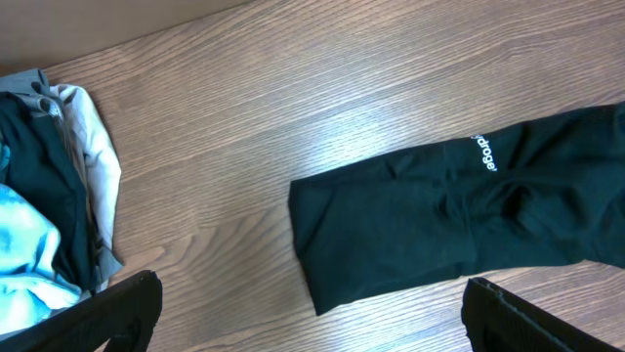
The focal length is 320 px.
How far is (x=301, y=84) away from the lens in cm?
39.4

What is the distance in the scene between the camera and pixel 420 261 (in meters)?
0.37

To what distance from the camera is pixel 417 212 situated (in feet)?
1.22

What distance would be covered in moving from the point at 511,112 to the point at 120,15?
18.51 inches

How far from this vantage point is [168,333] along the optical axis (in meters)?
0.37

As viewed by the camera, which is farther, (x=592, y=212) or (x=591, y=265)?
(x=591, y=265)

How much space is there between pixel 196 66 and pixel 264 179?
0.17 metres

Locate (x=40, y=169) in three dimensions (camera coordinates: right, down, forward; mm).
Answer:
(-250, -7, 288)

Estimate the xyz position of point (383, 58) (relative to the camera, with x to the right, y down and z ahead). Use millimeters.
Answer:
(88, -149, 397)

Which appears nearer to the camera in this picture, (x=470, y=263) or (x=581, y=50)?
(x=470, y=263)

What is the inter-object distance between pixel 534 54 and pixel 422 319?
35.9 cm

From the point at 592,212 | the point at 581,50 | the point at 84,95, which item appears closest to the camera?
the point at 592,212

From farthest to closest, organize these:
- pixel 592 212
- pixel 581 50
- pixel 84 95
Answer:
pixel 581 50
pixel 84 95
pixel 592 212

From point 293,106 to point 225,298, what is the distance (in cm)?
24.5

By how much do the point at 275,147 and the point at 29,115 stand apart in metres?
0.24

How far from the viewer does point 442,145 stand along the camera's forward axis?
385 mm

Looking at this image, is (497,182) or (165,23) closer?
(497,182)

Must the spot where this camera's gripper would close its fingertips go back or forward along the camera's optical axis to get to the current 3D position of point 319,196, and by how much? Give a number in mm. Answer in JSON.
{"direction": "forward", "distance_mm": 278}

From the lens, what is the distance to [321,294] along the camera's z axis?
364 mm

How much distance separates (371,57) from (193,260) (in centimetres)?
33.0

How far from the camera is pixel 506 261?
364 mm

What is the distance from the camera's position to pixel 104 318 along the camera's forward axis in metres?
0.07

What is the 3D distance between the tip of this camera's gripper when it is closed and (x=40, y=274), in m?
0.29

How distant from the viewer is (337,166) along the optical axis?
15.21 inches

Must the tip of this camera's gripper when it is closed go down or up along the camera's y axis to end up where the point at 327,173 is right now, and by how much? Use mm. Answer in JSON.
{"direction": "up", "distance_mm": 38}

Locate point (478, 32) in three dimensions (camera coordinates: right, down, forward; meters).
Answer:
(0.210, -0.183, 0.401)

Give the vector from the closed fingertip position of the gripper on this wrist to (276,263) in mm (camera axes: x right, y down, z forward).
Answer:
(-43, 69, 282)
